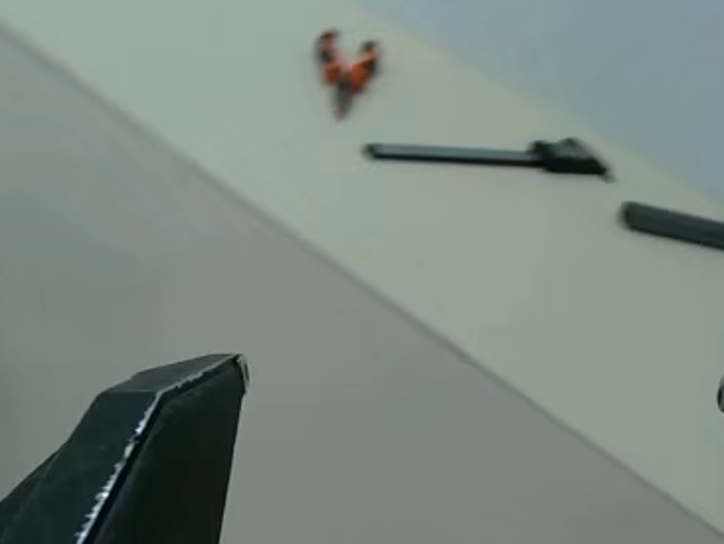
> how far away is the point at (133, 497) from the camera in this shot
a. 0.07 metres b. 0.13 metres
a
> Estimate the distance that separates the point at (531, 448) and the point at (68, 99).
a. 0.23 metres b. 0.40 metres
b
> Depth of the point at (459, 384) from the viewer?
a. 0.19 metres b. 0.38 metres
b
